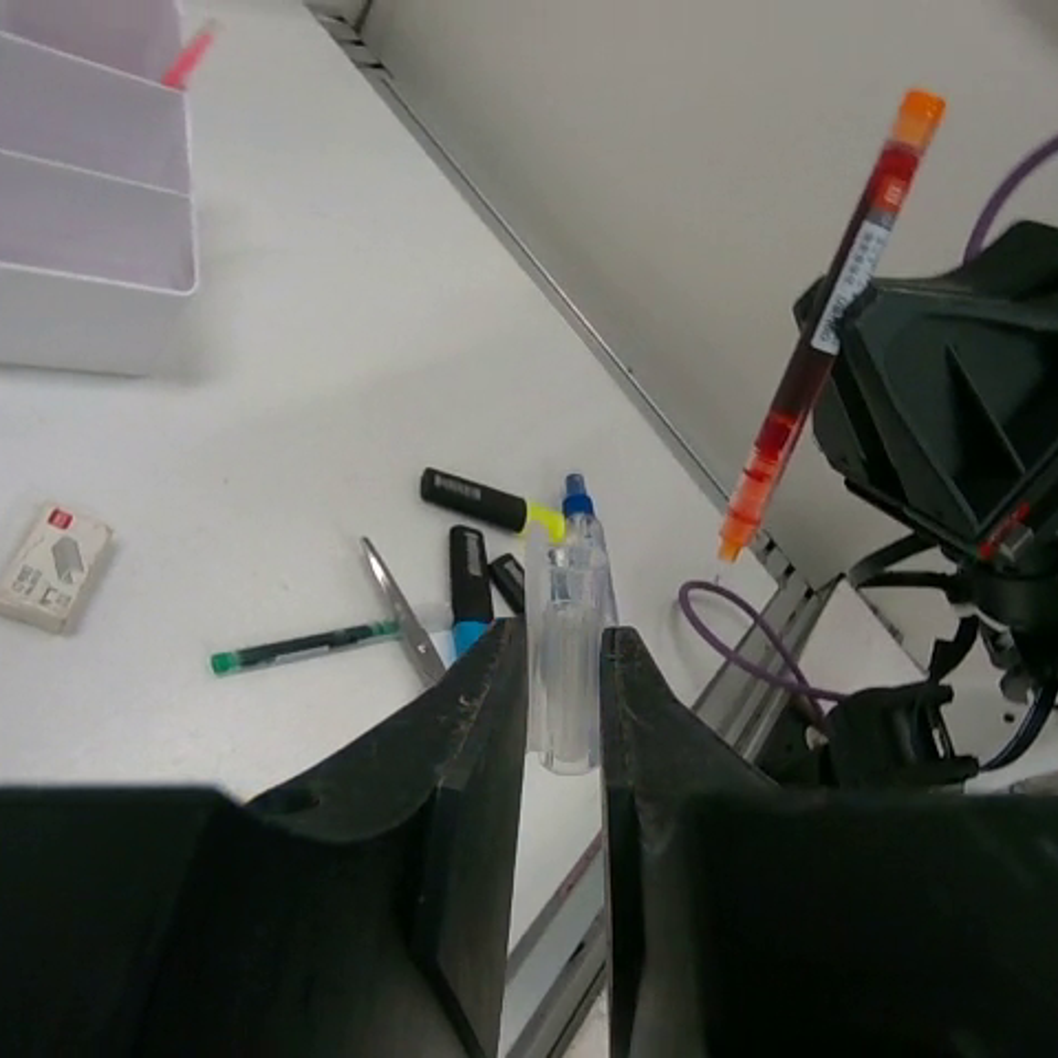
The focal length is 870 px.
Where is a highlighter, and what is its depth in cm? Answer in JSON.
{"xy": [472, 605], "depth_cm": 51.2}
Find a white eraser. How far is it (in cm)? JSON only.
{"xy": [45, 583], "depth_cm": 36.6}
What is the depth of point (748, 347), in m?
0.812
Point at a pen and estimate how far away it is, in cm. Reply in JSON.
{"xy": [889, 186], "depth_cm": 18.4}
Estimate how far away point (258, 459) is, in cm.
48.7
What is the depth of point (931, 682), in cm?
52.3
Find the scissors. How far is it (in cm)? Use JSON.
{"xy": [422, 651], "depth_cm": 47.7}
